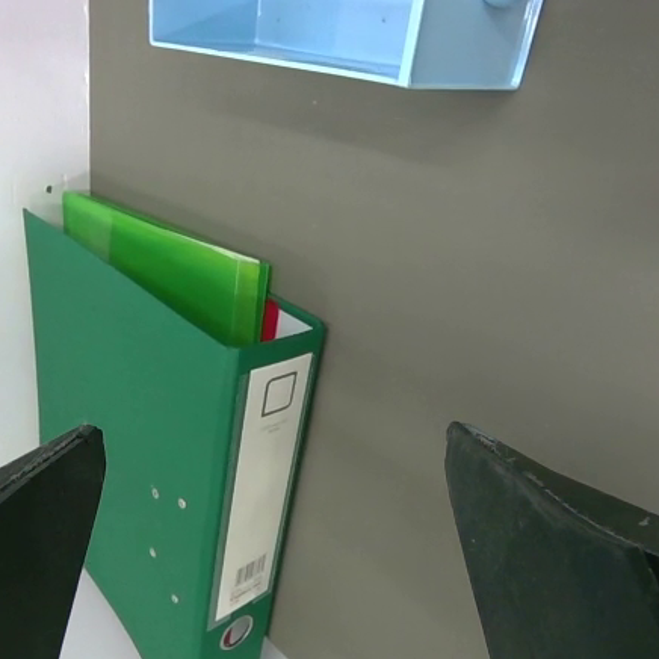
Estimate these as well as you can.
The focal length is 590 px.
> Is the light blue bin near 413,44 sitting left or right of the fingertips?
Right
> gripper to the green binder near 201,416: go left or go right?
Left
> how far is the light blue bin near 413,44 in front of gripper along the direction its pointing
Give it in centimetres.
12.0cm
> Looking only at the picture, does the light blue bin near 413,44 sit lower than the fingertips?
No
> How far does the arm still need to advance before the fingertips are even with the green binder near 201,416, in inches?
4.2in
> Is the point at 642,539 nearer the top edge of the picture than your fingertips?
No
